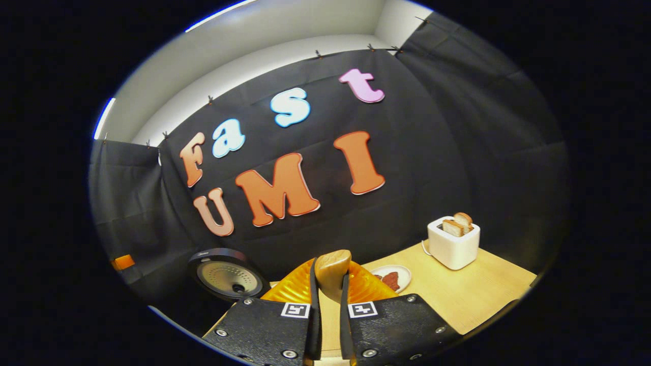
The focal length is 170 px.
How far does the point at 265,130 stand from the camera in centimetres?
72.5

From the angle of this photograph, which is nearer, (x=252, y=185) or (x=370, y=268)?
(x=370, y=268)

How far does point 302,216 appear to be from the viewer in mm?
738

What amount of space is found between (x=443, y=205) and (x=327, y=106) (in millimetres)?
834

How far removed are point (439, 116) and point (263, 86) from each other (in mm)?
1025

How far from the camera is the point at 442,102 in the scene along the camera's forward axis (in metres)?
0.617

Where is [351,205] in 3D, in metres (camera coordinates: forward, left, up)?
(0.726, -0.107, -0.101)

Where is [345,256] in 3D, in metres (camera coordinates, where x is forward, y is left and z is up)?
(0.100, -0.012, -0.055)

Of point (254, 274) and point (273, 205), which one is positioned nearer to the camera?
point (254, 274)

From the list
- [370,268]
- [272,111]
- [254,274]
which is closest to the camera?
[254,274]

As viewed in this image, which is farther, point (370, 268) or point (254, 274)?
point (370, 268)

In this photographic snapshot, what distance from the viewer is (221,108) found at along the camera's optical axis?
0.724m

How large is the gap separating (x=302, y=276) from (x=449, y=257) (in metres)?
0.568

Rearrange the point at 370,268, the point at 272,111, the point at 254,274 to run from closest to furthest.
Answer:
the point at 254,274 < the point at 370,268 < the point at 272,111

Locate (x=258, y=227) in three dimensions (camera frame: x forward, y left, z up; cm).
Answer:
(74.8, 35.9, -24.1)

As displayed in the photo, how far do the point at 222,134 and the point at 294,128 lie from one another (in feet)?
1.451

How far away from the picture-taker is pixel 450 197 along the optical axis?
68.9 centimetres

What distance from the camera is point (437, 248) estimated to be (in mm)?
478

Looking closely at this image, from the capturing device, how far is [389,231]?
0.723 m

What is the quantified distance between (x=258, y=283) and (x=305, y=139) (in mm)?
681

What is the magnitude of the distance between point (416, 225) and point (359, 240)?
12.09 inches

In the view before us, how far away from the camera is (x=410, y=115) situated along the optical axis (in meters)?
0.686

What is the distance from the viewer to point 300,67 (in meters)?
0.705
